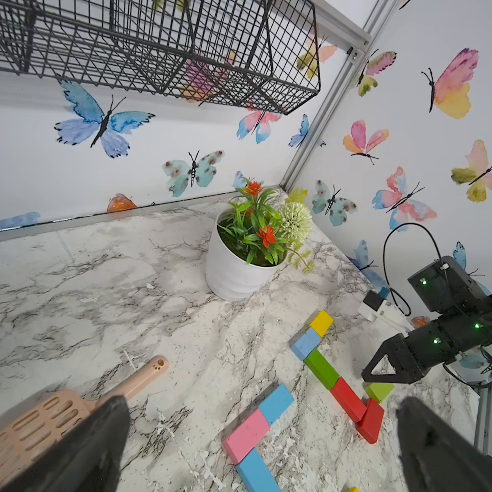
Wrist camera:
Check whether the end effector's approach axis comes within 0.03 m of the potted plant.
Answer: no
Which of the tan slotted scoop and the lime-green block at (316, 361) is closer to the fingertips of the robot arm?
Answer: tan slotted scoop
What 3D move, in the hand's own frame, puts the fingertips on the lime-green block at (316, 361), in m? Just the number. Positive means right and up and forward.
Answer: 0.094, -0.284, 0.279
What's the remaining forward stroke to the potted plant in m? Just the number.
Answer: 0.299
